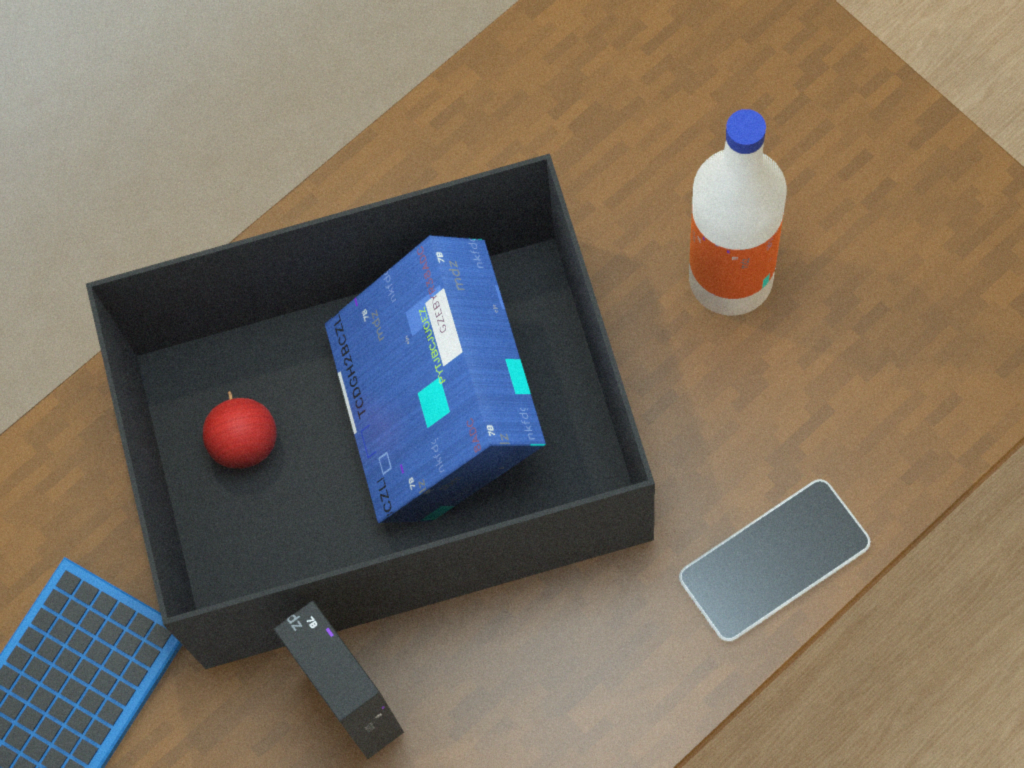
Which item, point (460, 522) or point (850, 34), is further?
point (850, 34)

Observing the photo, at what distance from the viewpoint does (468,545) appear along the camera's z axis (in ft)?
5.530

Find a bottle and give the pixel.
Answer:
[736,220]

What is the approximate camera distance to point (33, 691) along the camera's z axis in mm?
1803

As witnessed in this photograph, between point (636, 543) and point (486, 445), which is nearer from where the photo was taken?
point (486, 445)

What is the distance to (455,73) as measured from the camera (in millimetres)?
1991

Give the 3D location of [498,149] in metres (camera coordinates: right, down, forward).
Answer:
(-0.012, -0.217, 1.962)

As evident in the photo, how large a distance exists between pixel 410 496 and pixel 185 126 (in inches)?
29.16

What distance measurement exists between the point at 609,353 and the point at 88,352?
1.052 m

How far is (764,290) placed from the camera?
1.869 m

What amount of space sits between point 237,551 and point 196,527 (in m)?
0.043

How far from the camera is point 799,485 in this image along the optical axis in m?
1.838

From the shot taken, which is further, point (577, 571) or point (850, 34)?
point (850, 34)

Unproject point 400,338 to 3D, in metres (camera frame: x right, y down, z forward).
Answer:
(-0.094, -0.038, 1.786)

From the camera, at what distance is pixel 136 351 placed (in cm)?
190.2

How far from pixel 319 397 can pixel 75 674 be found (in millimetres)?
320

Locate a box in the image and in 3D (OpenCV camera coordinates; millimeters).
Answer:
(339, 679), at (-132, 227, 1628)

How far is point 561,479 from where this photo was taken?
185.0cm

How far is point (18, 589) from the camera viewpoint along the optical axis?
1849mm
